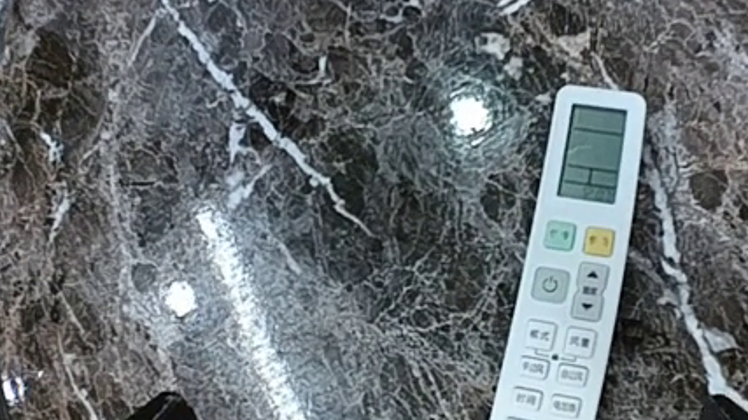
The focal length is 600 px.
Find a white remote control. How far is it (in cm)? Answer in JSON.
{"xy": [557, 349], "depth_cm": 19.3}
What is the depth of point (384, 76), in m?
0.273
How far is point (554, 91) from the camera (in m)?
0.251
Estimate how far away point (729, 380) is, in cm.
19.2
